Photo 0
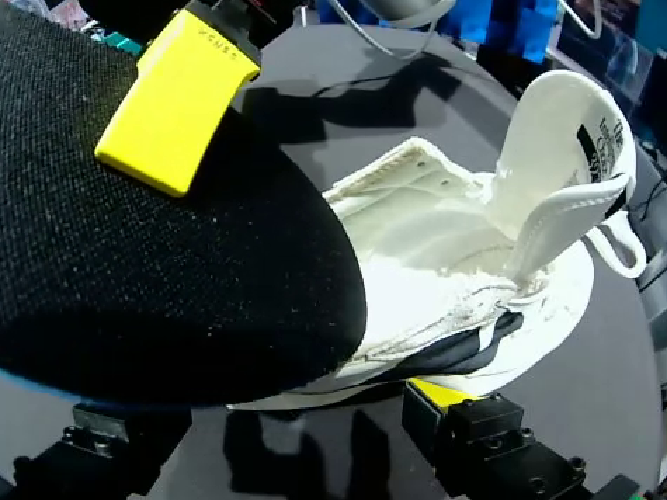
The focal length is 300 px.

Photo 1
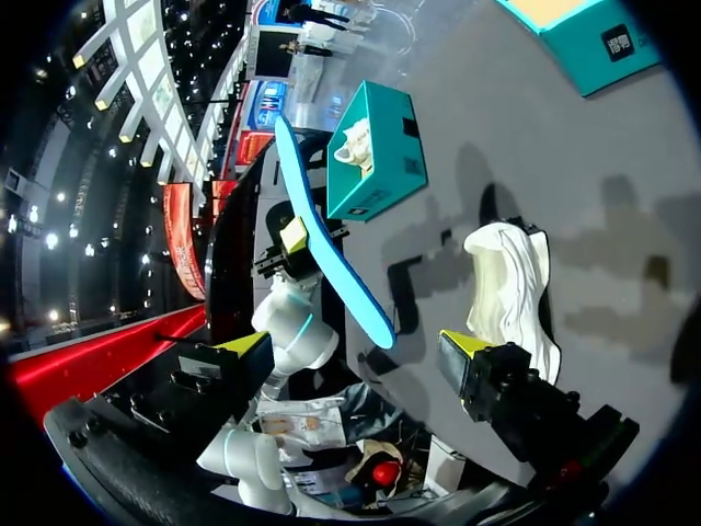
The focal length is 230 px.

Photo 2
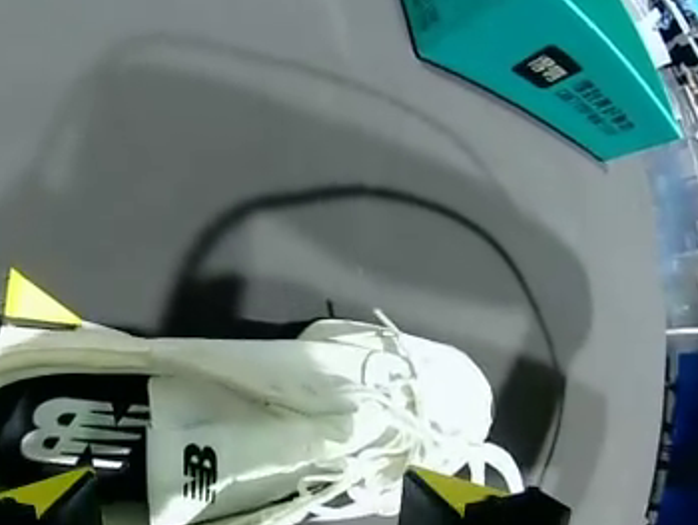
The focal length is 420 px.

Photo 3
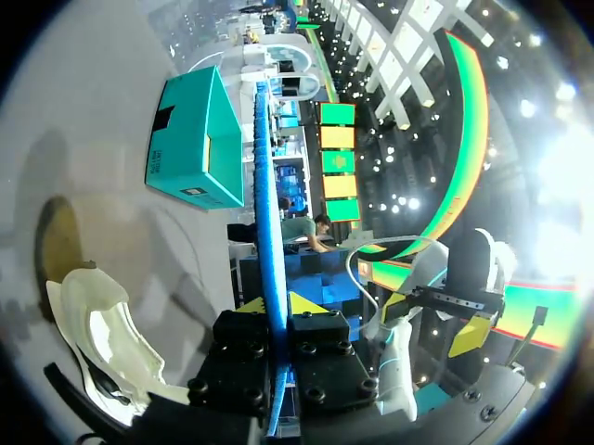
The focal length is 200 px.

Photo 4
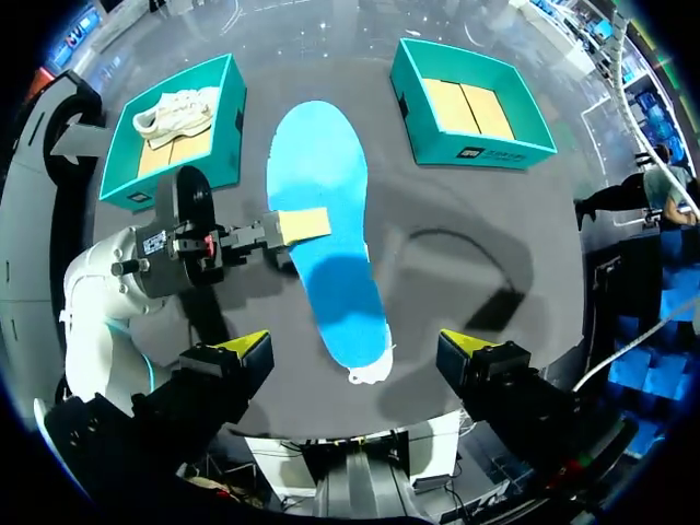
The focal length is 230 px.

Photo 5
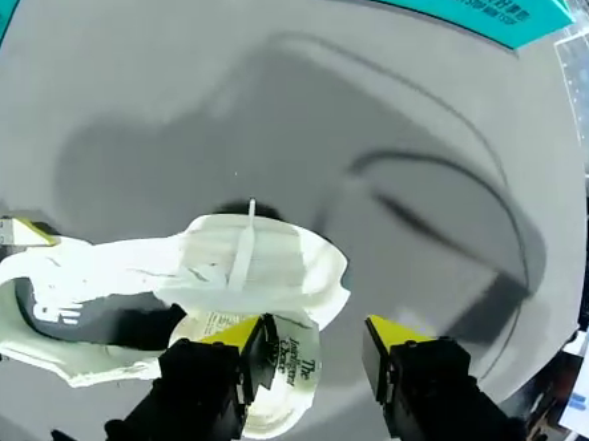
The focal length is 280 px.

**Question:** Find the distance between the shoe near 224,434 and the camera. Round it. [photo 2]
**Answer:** 13 centimeters.

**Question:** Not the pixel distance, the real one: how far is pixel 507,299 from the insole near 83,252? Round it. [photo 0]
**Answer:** Close to 12 centimeters.

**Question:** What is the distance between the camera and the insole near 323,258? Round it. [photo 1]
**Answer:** Estimated at 21 centimeters.

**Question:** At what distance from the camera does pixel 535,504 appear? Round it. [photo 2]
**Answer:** Maybe 7 centimeters.

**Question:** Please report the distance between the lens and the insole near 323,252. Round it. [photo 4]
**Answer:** Looks like 19 centimeters.

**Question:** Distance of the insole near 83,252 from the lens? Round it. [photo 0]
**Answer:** Approximately 3 centimeters.

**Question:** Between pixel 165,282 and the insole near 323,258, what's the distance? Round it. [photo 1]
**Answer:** About 679 centimeters, straight-line.

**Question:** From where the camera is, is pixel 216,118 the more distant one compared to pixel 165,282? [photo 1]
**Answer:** yes

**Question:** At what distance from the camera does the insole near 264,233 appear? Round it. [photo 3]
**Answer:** It's roughly 7 centimeters from the lens.

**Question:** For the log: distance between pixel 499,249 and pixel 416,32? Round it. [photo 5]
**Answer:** Just about 29 centimeters.

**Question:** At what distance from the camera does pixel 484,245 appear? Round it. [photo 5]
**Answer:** The depth is 28 centimeters.

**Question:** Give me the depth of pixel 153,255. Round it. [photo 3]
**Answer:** It's roughly 34 centimeters from the lens.

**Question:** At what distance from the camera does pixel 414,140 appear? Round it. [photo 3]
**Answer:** Around 448 centimeters.

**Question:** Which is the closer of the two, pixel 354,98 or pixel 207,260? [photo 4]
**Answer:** That would be pixel 207,260.

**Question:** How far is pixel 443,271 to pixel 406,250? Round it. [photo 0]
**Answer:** It's about 4 centimeters.

